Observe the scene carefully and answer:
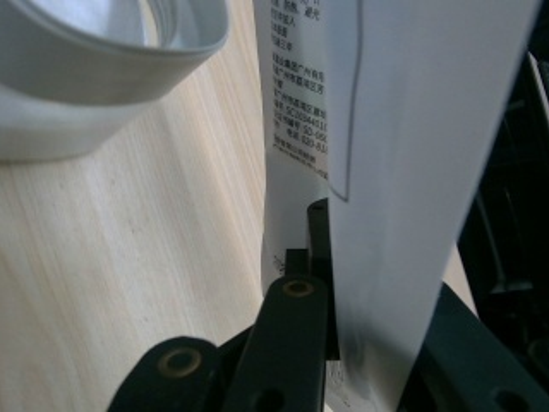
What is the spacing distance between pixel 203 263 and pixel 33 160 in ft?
0.324

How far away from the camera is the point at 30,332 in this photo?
0.526ft

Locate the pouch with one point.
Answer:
(390, 129)

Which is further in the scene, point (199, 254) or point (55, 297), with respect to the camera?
point (199, 254)

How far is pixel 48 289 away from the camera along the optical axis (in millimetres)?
168

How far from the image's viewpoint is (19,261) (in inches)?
6.43

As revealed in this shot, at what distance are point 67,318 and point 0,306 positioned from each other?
0.025 meters

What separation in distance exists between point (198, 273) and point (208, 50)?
13.6 centimetres

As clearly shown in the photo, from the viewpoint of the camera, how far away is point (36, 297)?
164 mm

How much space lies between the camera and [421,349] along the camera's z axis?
2.39 inches

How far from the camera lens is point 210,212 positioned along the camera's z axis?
237mm

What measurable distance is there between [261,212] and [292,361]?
21.3cm

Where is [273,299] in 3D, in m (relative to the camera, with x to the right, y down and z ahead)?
(0.000, 0.018, 0.072)

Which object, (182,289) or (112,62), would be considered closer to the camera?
(112,62)

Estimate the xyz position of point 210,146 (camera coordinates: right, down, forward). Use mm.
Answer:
(-42, -39, 250)

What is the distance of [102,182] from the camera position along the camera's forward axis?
195 millimetres

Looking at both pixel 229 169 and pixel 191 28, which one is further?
pixel 229 169

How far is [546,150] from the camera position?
3.547ft
